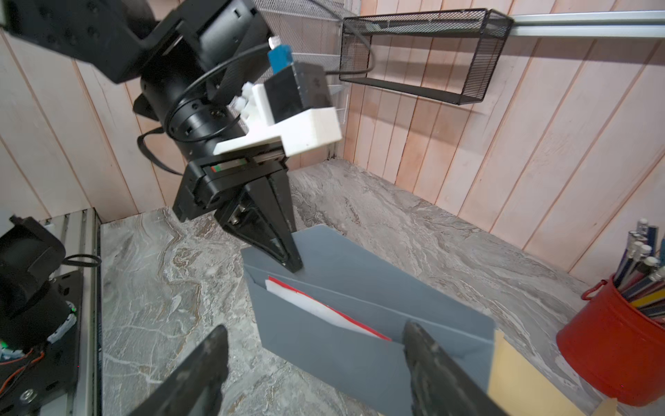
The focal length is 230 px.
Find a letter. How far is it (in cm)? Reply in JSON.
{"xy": [312, 304], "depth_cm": 19.5}
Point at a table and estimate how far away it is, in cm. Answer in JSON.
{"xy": [396, 223], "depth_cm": 56.6}
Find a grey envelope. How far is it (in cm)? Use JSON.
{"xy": [342, 274], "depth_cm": 18.1}
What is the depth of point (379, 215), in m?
0.59
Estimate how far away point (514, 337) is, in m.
0.35
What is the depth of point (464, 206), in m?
0.61
